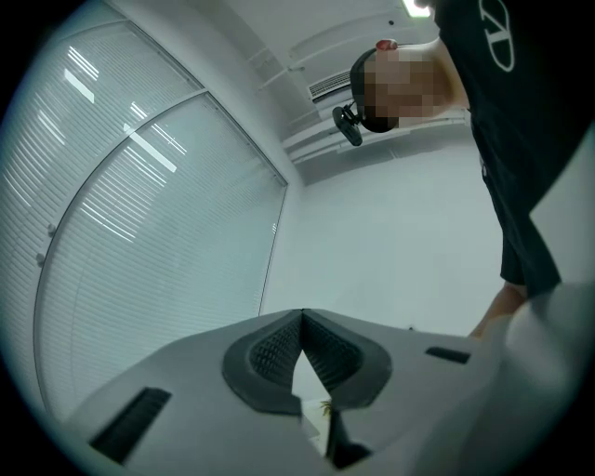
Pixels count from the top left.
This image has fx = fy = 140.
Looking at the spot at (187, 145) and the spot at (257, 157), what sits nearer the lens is the spot at (187, 145).
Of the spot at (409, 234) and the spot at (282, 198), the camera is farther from the spot at (282, 198).
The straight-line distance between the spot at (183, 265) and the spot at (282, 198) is 99.4 centimetres.
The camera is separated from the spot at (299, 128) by 156.3 centimetres.
